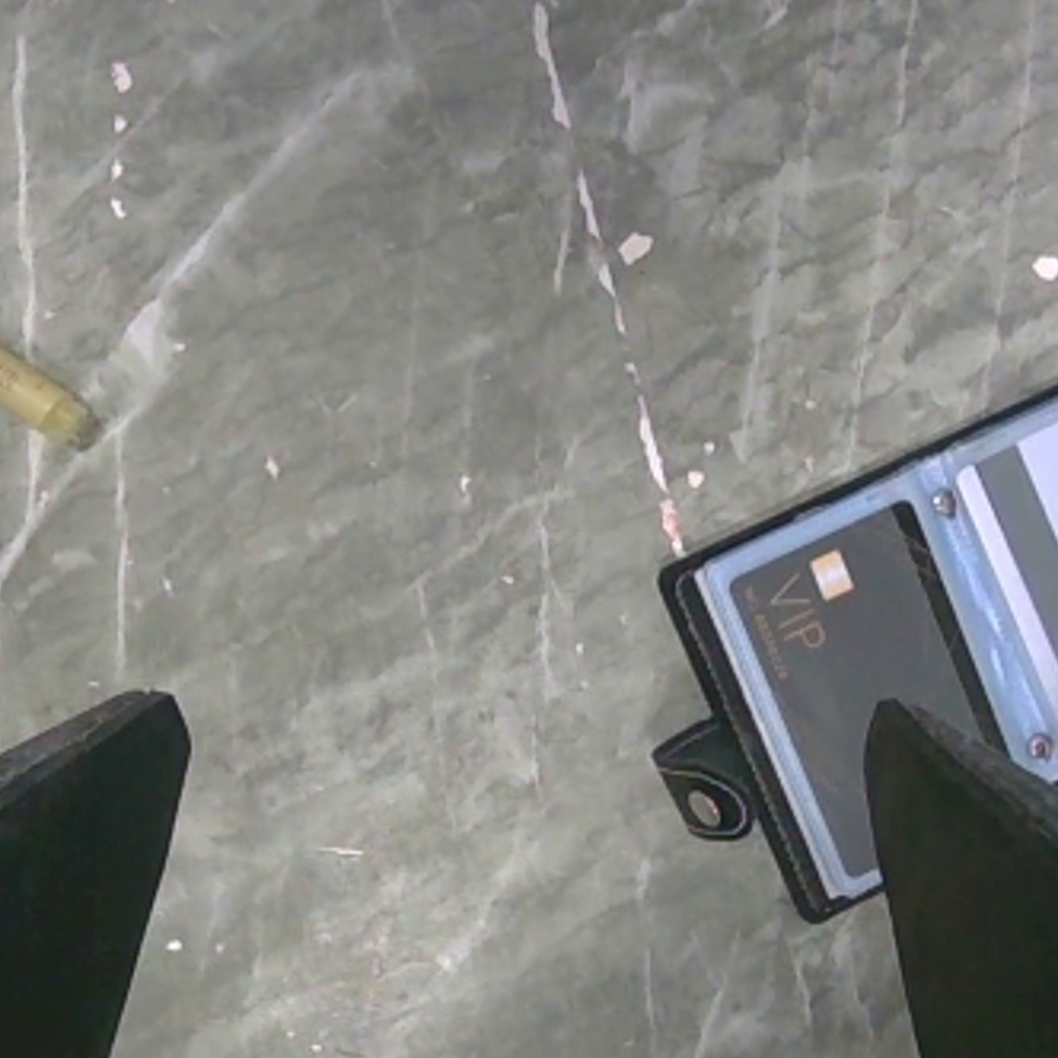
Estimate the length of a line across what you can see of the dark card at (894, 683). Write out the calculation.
Physical size ≈ 5.2 cm
Edge pixels: (784, 728), (967, 654)
Apparent size = sqrt((967 - 784)^2 + (728 - 654)^2) = 197 px
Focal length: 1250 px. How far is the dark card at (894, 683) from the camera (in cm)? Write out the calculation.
Depth = focal length * physical size / apparent size = 1250 * 5.2 / 197 = 33.0 cm
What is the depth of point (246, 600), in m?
0.306
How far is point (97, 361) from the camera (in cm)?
29.7
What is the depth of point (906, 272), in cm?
32.5
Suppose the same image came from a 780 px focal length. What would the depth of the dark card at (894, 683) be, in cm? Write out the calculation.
Depth = focal length * physical size / apparent size = 780 * 5.2 / 197 = 20.6 cm
